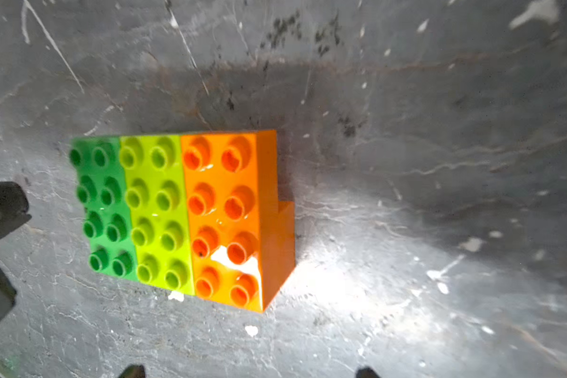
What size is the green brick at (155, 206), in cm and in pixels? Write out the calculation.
Actual size ≈ 6.0 cm
Opposite edges: (148, 136), (163, 287)
Size in pixels = √((163 - 148)² + (287 - 136)²) = 152 px
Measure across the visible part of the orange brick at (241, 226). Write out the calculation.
Actual size ≈ 6.1 cm
Opposite edges: (233, 132), (249, 309)
Size in pixels = √((249 - 233)² + (309 - 132)²) = 178 px
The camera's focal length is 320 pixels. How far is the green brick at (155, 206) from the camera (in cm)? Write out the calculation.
Depth = focal length × actual size / size in pixels = 320 × 6.0 / 152 = 12.6 cm
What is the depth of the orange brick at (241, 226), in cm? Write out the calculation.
Depth = focal length × actual size / size in pixels = 320 × 6.1 / 178 = 11.0 cm
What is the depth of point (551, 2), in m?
0.095
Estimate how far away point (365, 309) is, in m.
0.144
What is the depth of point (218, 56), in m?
0.146
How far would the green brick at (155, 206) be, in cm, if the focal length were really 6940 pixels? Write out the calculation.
Depth = focal length × actual size / size in pixels = 6940 × 6.0 / 152 = 273.9 cm
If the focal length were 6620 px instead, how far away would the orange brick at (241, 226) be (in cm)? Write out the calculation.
Depth = focal length × actual size / size in pixels = 6620 × 6.1 / 178 = 226.9 cm
